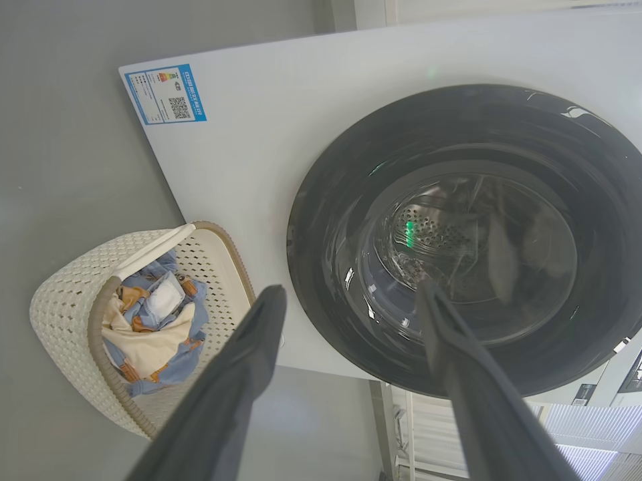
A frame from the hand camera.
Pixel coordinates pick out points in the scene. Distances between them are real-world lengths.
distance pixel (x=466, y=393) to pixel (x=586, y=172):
34.2 centimetres
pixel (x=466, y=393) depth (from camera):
7.1 centimetres
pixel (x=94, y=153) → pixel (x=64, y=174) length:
4.8 centimetres
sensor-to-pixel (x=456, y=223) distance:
45.9 centimetres
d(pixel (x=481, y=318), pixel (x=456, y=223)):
16.2 centimetres
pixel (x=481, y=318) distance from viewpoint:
49.6 centimetres
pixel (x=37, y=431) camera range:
39.5 centimetres
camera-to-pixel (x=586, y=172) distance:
30.0 centimetres
